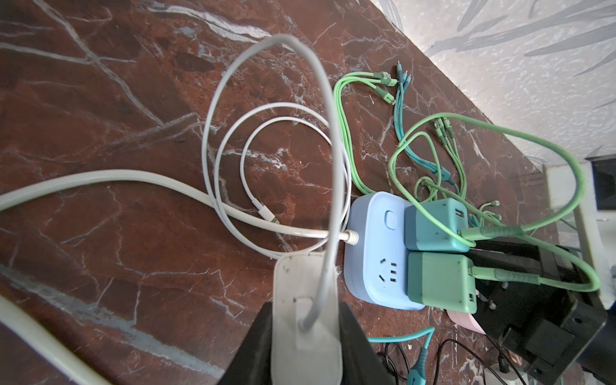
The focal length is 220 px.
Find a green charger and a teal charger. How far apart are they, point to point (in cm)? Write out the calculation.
Green charger: pixel (440, 283), depth ≈ 17.7 cm
Teal charger: pixel (420, 236), depth ≈ 19.6 cm
Difference across the image ≈ 3.3 cm
Depth difference = 19.6 − 17.7 = 1.9 cm
Straight-line distance = √(difference across the image² + depth difference²) = √(3.3² + 1.9²) = 3.8 cm
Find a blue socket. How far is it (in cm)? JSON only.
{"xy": [373, 253], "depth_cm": 19.0}
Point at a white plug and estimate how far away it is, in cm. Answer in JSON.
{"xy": [300, 280], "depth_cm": 8.4}
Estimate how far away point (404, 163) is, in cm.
28.8
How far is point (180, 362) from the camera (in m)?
0.13
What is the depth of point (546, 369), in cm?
14.6
